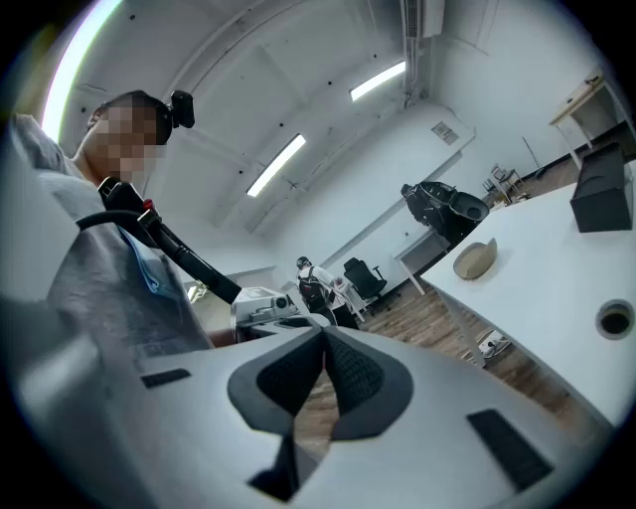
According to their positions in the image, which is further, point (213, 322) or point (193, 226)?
point (213, 322)

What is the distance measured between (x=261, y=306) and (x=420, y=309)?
2.13m

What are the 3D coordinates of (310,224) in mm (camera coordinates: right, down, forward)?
(-291, -625, 3330)

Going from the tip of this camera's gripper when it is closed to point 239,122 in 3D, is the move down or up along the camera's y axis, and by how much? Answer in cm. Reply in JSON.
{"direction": "up", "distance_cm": 188.2}

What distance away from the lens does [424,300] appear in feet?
5.94

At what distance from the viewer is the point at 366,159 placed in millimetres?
2829

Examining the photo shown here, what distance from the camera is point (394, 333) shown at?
1.65 metres

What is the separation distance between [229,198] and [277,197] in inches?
40.25

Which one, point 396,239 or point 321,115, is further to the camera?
point 396,239

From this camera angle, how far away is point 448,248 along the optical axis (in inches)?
98.02

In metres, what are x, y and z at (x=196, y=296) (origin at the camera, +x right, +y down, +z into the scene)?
(-3.355, 1.185, 3.170)

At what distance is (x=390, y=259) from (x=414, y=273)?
1.946 ft

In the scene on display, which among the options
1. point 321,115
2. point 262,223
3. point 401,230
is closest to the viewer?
point 321,115

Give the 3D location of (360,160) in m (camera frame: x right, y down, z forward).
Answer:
(0.784, -1.953, 2.871)

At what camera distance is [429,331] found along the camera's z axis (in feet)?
4.04

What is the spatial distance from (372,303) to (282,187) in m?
3.13

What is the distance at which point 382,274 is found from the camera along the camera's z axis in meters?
2.95

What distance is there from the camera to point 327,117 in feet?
7.19

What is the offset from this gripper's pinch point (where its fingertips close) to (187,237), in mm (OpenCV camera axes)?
(-2277, -301, 1895)

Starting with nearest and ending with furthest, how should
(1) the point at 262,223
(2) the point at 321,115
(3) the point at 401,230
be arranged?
1. (2) the point at 321,115
2. (3) the point at 401,230
3. (1) the point at 262,223

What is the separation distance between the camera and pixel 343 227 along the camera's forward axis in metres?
3.11

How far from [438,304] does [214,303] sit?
182.92 inches

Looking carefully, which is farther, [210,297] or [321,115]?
[210,297]

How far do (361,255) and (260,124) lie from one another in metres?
2.96

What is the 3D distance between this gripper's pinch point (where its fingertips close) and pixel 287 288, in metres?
3.61

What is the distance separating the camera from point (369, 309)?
9.634 ft

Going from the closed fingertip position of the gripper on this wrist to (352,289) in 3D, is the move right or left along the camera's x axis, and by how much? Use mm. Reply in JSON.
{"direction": "right", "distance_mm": 608}
